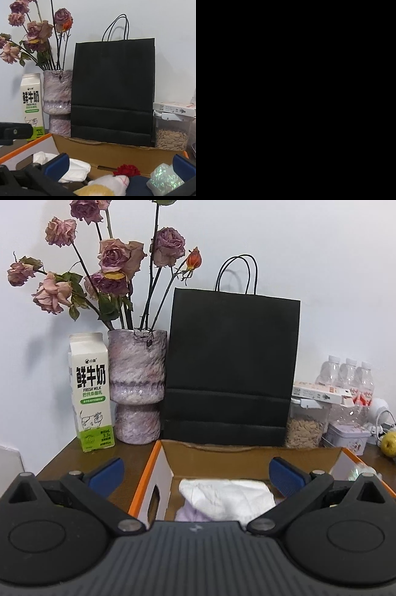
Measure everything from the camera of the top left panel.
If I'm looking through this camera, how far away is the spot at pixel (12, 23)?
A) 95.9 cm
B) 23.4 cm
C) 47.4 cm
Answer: C
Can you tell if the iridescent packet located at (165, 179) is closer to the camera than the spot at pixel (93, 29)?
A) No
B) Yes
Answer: B
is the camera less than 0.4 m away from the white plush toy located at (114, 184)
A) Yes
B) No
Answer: A
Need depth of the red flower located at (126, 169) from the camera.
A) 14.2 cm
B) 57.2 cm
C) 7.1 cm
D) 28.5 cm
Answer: D
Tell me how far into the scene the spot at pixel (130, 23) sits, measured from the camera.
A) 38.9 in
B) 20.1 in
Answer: B
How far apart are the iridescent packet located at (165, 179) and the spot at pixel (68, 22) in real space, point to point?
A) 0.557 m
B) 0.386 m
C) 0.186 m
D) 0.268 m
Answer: B
